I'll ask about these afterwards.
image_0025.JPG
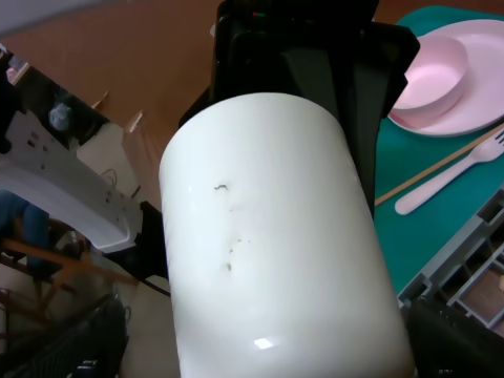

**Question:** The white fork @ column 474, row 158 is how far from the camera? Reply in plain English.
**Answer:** Looks like 38.1 cm.

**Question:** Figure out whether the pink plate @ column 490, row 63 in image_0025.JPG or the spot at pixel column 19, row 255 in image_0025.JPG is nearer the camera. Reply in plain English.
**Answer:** That's the pink plate @ column 490, row 63 in image_0025.JPG.

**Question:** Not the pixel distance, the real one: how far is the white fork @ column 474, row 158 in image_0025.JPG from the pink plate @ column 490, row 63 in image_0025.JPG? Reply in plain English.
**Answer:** 14.2 cm

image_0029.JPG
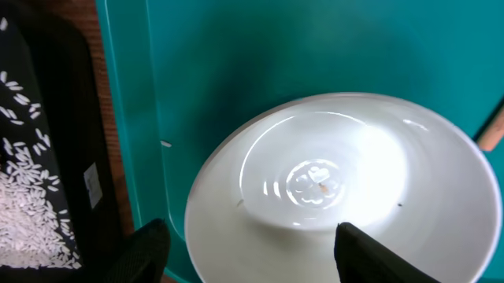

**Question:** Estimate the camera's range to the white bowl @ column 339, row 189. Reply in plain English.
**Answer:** Around 14.2 cm.

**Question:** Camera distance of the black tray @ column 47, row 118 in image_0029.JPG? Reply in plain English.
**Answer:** I'd estimate 10.2 cm.

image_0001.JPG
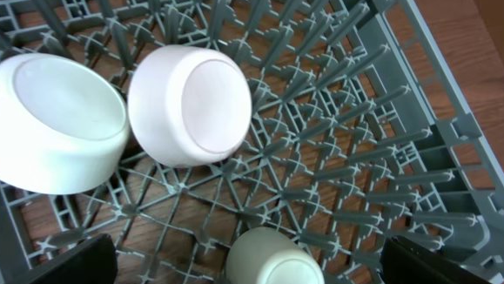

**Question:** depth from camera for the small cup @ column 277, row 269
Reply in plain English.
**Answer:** The camera is 20.8 cm from the small cup @ column 277, row 269.

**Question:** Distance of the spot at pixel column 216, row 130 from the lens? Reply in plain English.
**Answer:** Looks like 24.6 cm.

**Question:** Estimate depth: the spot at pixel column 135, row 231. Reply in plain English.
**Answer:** Looks like 29.2 cm.

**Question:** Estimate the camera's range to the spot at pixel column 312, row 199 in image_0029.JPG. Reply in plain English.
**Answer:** The depth is 14.5 cm.

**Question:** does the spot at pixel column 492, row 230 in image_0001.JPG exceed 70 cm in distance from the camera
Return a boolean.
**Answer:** false

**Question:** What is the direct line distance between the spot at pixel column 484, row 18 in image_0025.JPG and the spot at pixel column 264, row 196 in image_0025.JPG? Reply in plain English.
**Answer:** About 54.8 cm.

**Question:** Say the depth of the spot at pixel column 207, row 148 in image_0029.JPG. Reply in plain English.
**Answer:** The camera is 14.2 cm from the spot at pixel column 207, row 148 in image_0029.JPG.

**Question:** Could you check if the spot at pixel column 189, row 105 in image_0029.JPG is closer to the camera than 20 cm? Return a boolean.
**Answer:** true

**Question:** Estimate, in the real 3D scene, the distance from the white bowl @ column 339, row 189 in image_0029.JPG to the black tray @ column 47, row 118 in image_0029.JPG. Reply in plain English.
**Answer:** Somewhere around 14.1 cm.

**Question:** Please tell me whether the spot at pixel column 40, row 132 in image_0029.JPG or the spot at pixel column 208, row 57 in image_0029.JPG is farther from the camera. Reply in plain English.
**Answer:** My answer is the spot at pixel column 40, row 132 in image_0029.JPG.

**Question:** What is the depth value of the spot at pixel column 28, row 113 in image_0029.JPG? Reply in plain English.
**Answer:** 14.3 cm.

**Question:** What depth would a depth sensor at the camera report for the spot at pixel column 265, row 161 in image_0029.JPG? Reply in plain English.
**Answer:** Its depth is about 13.9 cm.

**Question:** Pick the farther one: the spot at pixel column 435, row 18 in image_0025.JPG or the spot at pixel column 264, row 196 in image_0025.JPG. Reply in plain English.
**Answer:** The farther one is the spot at pixel column 435, row 18 in image_0025.JPG.

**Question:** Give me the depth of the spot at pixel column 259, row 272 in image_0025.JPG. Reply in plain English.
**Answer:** 7.9 cm or so.

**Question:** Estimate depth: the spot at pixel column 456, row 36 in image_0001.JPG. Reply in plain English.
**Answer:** Somewhere near 46.6 cm.

